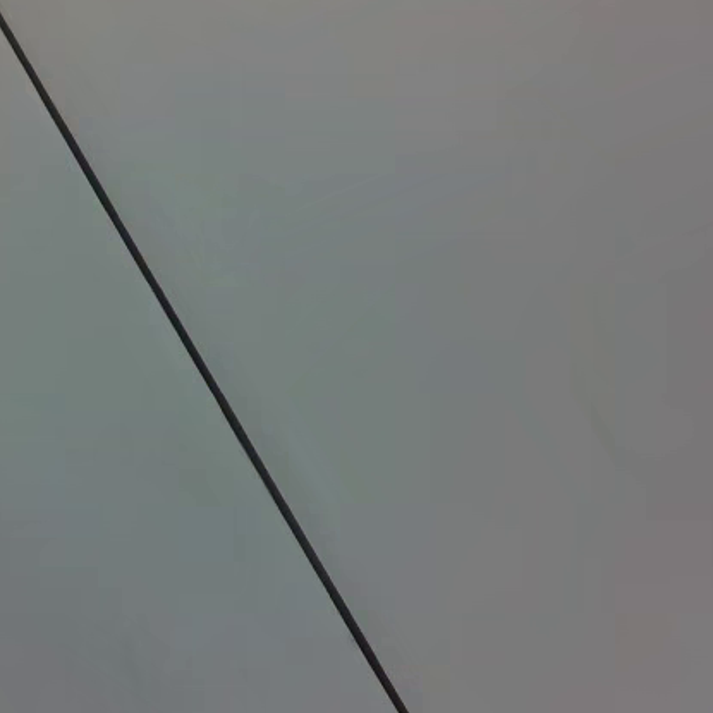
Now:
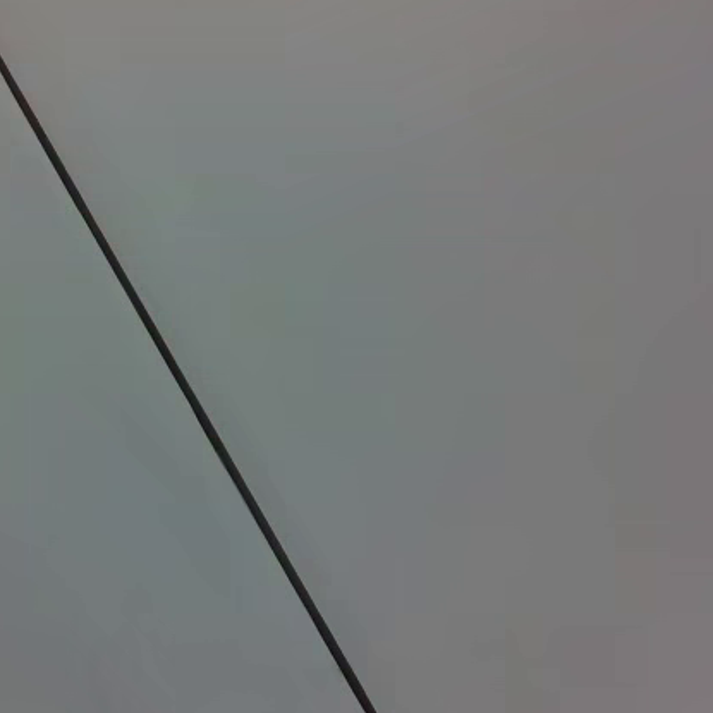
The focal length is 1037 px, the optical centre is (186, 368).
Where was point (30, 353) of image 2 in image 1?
[60, 353]
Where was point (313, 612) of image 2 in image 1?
[339, 606]
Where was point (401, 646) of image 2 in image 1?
[426, 639]
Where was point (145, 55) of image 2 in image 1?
[170, 57]
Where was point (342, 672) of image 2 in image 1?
[368, 664]
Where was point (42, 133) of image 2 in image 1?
[69, 135]
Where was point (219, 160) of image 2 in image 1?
[243, 161]
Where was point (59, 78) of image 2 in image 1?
[85, 80]
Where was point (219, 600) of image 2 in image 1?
[247, 594]
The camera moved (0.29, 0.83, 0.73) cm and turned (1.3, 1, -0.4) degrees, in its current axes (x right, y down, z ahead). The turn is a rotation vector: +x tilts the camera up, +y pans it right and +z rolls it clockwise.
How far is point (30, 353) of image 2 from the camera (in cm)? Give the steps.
Match in image 1: (60, 353)
Lens distortion: small
Corrected for the turn = (60, 353) rotated by (-1.3, -1, 0.4) degrees = (42, 376)
Parallax in y = 376 − 353 = 23 px
Pixels from centre = 376 − 368 = 8 px
Depth = (focal length × move down − pixels from centre × move ahead) / parallax = (1037 × 0.83 − 8 × 0.73) / 23 = (860.71 − 5.84) / 23 = 854.87 / 23 = 37.2 cm
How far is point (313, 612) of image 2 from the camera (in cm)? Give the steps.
Match in image 1: (339, 606)
Lens distortion: small
Corrected for the turn = (339, 606) rotated by (-1.3, -1, 0.4) degrees = (320, 631)
Parallax in y = 631 − 612 = 19 px
Pixels from centre = 631 − 368 = 263 px
Depth = (focal length × move down − pixels from centre × move ahead) / parallax = (1037 × 0.83 − 263 × 0.73) / 19 = (860.71 − 191.99) / 19 = 668.72 / 19 = 35.2 cm
